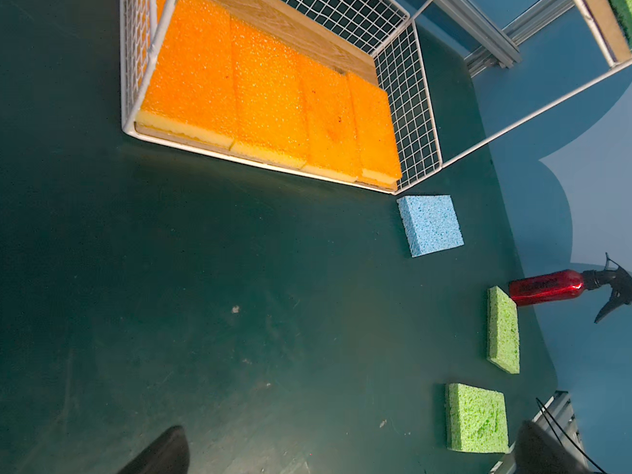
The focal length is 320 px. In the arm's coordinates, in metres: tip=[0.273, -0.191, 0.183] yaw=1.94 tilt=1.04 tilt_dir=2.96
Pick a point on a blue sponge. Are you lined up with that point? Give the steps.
Blue sponge: pixel (427, 213)
Going straight down, the gripper lands at: (175, 412)
Gap right in the picture ≈ 0.283 m
Gap up in the picture ≈ 0.223 m
Picture right, in the arm's axes = (cos(yaw), sin(yaw)) = (cos(1.94), sin(1.94)) = (-0.361, 0.933)
Picture up, in the arm's axes = (-sin(yaw), cos(yaw)) = (-0.933, -0.361)
Move = gap right × picture right + gap up × picture up = 0.283 × (-0.361, 0.933) + 0.223 × (-0.933, -0.361) = (-0.310, 0.184) m
Goal = tip + move = (0.273, -0.191) + (-0.310, 0.184) = (-0.037, -0.007) m
Distance to move = √((-0.310)² + 0.184²) = 0.360 m
Lined up (within 0.02 m)? 0.360 ≥ 0.02, so no
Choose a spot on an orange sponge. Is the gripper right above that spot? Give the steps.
Orange sponge: pixel (189, 104)
Going straight down, the gripper lands at: (175, 412)
Gap right in the picture ≈ -0.033 m (measured in the arm's xy plane; from this camera angle, the point appears right of the landing spot)
Gap up in the picture ≈ 0.194 m
Picture right, in the arm's axes = (cos(yaw), sin(yaw)) = (cos(1.94), sin(1.94)) = (-0.361, 0.933)
Picture up, in the arm's axes = (-sin(yaw), cos(yaw)) = (-0.933, -0.361)
Move = gap right × picture right + gap up × picture up = -0.033 × (-0.361, 0.933) + 0.194 × (-0.933, -0.361) = (-0.169, -0.101) m
Goal = tip + move = (0.273, -0.191) + (-0.169, -0.101) = (0.104, -0.292) m
Distance to move = √((-0.169)² + (-0.101)²) = 0.197 m
Lined up (within 0.02 m)? 0.197 ≥ 0.02, so no
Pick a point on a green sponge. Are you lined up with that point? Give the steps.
Green sponge: pixel (476, 410)
Going straight down, the gripper lands at: (175, 412)
Gap right in the picture ≈ 0.349 m
Gap up in the picture ≈ -0.015 m
Picture right, in the arm's axes = (cos(yaw), sin(yaw)) = (cos(1.94), sin(1.94)) = (-0.361, 0.933)
Picture up, in the arm's axes = (-sin(yaw), cos(yaw)) = (-0.933, -0.361)
Move = gap right × picture right + gap up × picture up = 0.349 × (-0.361, 0.933) + (-0.015) × (-0.933, -0.361) = (-0.112, 0.331) m
Goal = tip + move = (0.273, -0.191) + (-0.112, 0.331) = (0.161, 0.140) m
Distance to move = √((-0.112)² + 0.331²) = 0.349 m
Lined up (within 0.02 m)? 0.349 ≥ 0.02, so no
